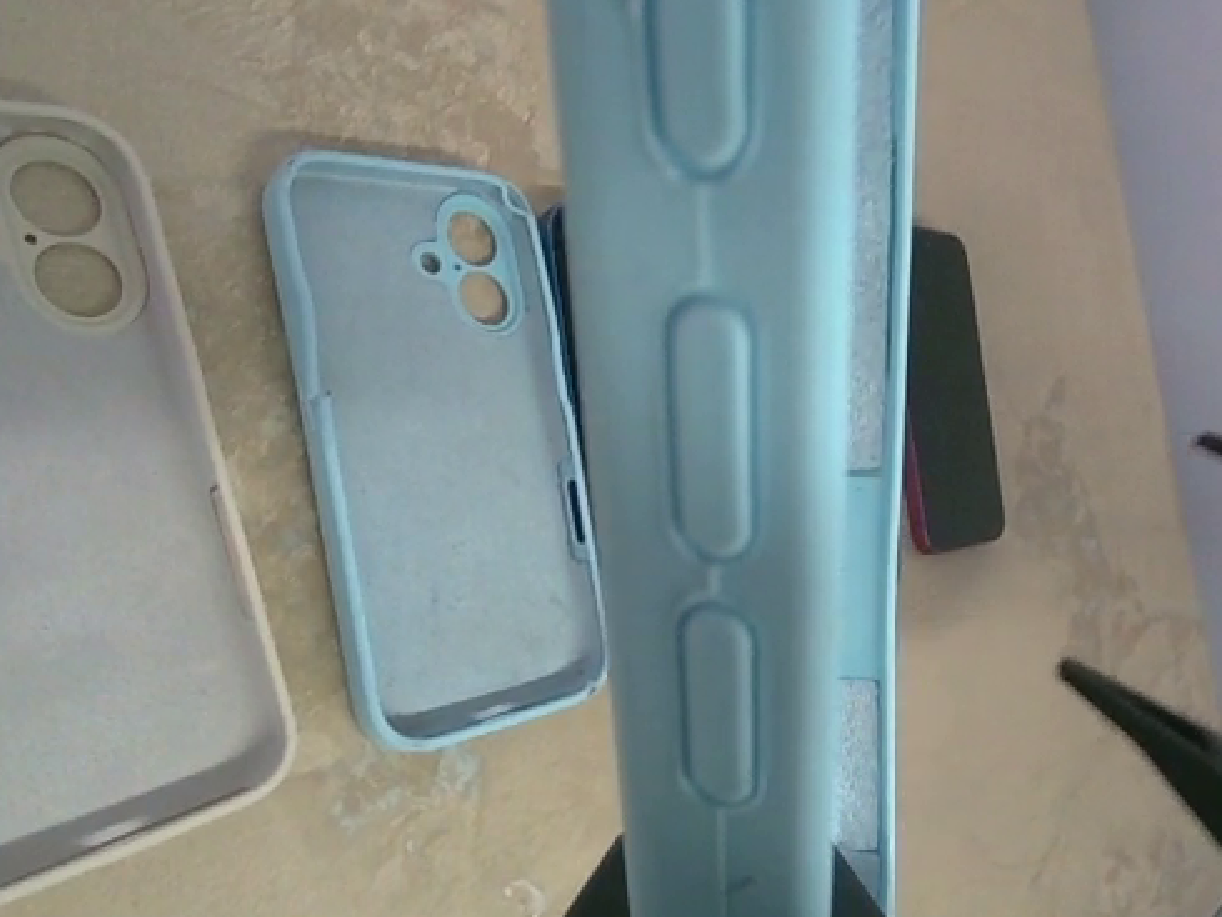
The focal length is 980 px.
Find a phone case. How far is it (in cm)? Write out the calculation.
Location: (98, 708)
Edge pixels: (101, 126), (101, 860)
Apparent span = 860 - 126 = 734 px
Actual span: about 15.6 cm
Depth = focal length * actual span / apparent span = 980 * 15.6 / 734 = 20.8 cm
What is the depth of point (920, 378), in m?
0.428
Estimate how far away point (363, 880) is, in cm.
23.6
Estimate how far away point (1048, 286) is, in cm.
55.5
